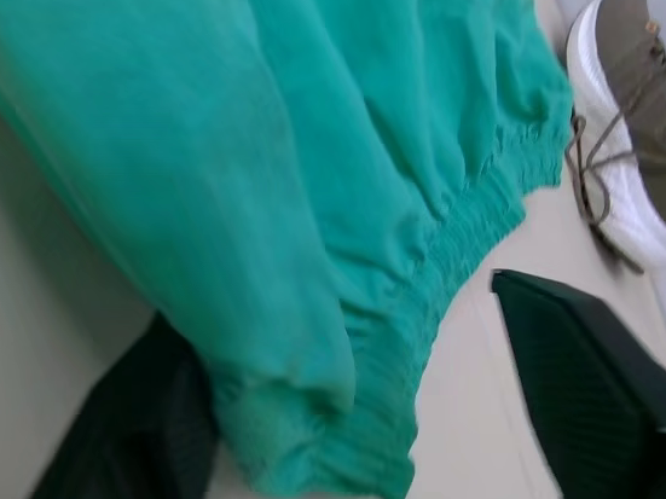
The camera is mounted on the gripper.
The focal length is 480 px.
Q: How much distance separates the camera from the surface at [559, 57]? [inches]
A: 18 inches
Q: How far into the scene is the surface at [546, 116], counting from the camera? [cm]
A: 26 centimeters
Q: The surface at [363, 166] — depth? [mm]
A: 117 millimeters
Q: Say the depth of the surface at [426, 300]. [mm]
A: 137 millimeters
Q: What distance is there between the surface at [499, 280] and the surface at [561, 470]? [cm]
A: 4 centimeters
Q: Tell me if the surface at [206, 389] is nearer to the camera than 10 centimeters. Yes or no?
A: Yes
